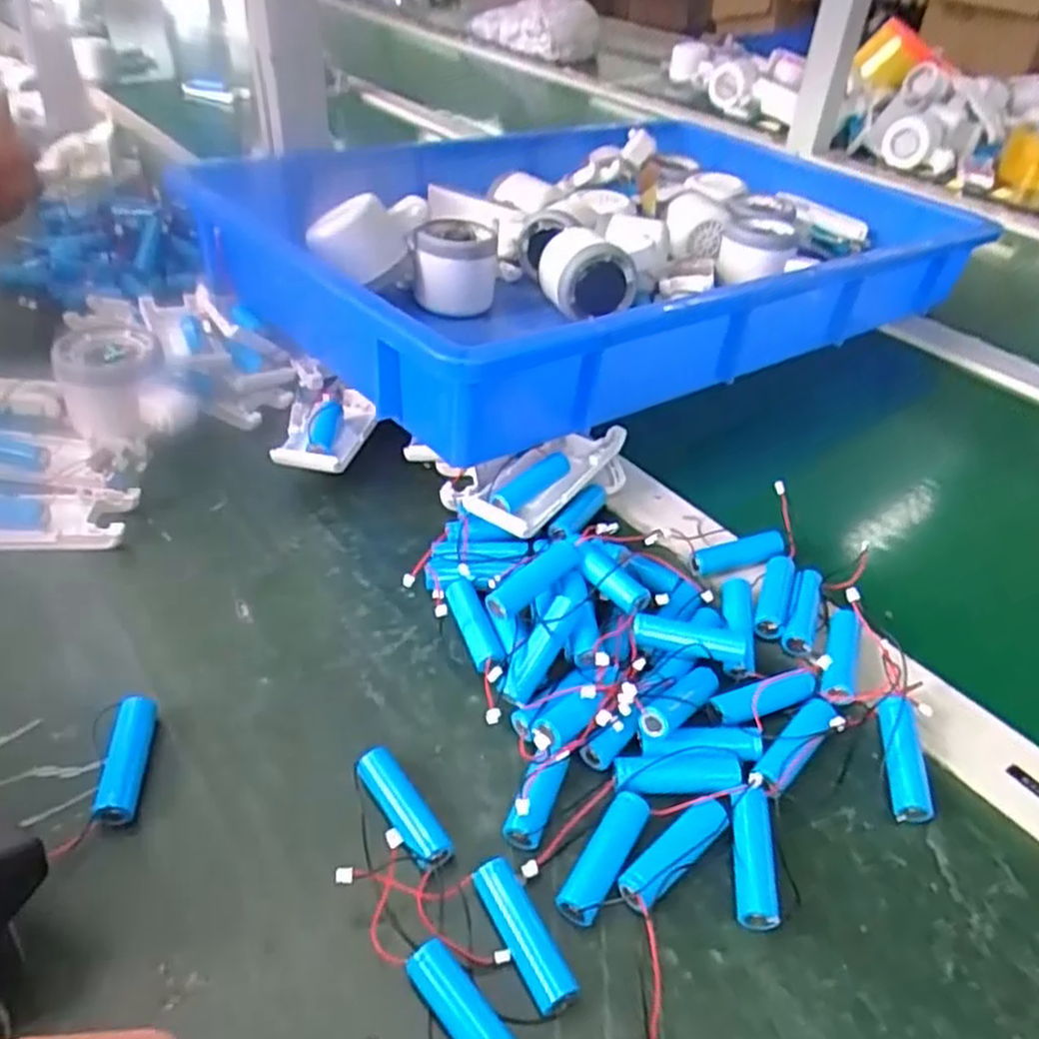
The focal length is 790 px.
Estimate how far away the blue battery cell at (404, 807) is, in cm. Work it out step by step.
Opposite edges: (365, 752), (441, 864)
True size ≈ 5.2 cm
Apparent size = √((441 - 365)² + (864 - 752)²) = 135 px
Distance = focal length × true size / apparent size = 790 × 5.2 / 135 = 30.4 cm
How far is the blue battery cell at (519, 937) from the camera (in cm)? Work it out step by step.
Opposite edges: (487, 861), (563, 1008)
True size ≈ 5.6 cm
Apparent size = √((563 - 487)² + (1008 - 861)²) = 165 px
Distance = focal length × true size / apparent size = 790 × 5.6 / 165 = 26.8 cm
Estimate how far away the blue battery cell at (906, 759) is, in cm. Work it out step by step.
Opposite edges: (891, 694), (916, 823)
True size ≈ 5.4 cm
Apparent size = √((916 - 891)² + (823 - 694)²) = 131 px
Distance = focal length × true size / apparent size = 790 × 5.4 / 131 = 32.6 cm
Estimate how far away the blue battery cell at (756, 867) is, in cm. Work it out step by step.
Opposite edges: (745, 788), (760, 930)
True size ≈ 5.3 cm
Apparent size = √((760 - 745)² + (930 - 788)²) = 143 px
Distance = focal length × true size / apparent size = 790 × 5.3 / 143 = 29.3 cm
